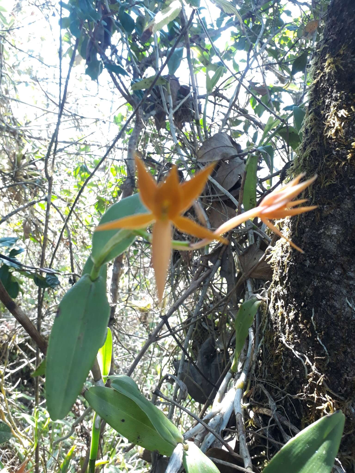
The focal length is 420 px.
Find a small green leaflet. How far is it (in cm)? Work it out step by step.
Location: (75, 342)
Edge pixels: (52, 419), (98, 277)
Span in the image = sqrt((98 - 52)**2 + (419 - 277)**2) = 149 px
Real span ~ 8.3 cm
Distance from the camera = focal length * real span / span in the image = 420 * 8.3 / 149 = 23.4 cm
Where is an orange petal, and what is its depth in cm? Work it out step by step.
Location: (161, 253)
Edge pixels: (160, 301), (162, 221)
Span in the image = sqrt((162 - 160)**2 + (301 - 221)**2) = 80 px
Real span ~ 3.9 cm
Distance from the camera = focal length * real span / span in the image = 420 * 3.9 / 80 = 20.5 cm
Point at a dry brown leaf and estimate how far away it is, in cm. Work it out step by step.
Location: (218, 148)
Edge pixels: (197, 154), (236, 143)
Span in the image = sqrt((236 - 197)**2 + (154 - 143)**2) = 41 px
Real span ~ 5.0 cm
Distance from the camera = focal length * real span / span in the image = 420 * 5.0 / 41 = 51.2 cm
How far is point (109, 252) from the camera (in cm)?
24.7
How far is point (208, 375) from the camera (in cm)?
48.8
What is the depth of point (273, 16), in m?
0.71
